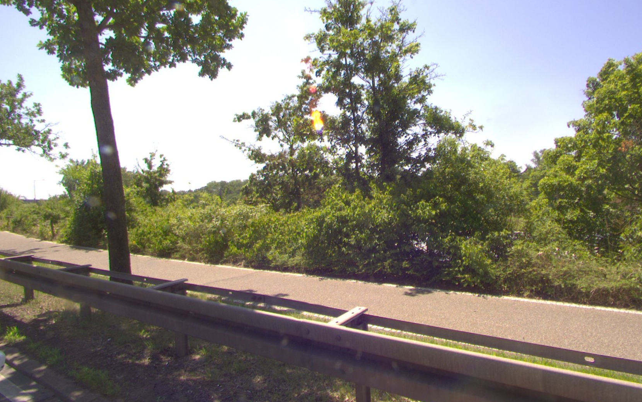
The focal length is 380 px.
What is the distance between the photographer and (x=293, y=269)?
7.58m

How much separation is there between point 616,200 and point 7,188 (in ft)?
124

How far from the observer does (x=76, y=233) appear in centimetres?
1386

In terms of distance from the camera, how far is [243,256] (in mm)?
8873

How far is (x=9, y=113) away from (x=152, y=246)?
25.3 ft

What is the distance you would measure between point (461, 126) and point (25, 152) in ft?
49.3

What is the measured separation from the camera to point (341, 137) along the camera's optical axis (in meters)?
7.96

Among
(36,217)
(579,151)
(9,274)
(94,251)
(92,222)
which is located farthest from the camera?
(36,217)

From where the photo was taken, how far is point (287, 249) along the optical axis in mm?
8157

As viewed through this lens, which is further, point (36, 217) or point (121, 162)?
point (36, 217)

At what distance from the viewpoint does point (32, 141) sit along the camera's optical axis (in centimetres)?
1320

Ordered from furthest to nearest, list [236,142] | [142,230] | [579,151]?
[236,142], [142,230], [579,151]

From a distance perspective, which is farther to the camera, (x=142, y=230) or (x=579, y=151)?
(x=142, y=230)

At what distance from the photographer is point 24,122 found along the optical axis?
42.0 ft

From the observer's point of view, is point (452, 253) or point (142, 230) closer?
point (452, 253)

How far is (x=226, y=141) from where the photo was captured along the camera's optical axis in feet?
54.4

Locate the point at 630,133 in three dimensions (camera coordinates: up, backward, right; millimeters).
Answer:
(1257, -7089, 6040)

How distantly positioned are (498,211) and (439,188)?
3.59 ft

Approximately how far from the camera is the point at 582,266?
16.2ft

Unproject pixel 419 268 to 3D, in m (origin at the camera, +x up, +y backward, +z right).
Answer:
(-1.03, -6.00, 1.59)

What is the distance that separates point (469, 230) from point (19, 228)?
79.2 feet

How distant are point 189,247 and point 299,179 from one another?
357 inches

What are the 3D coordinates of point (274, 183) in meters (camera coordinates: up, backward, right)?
(0.67, -15.42, -1.86)
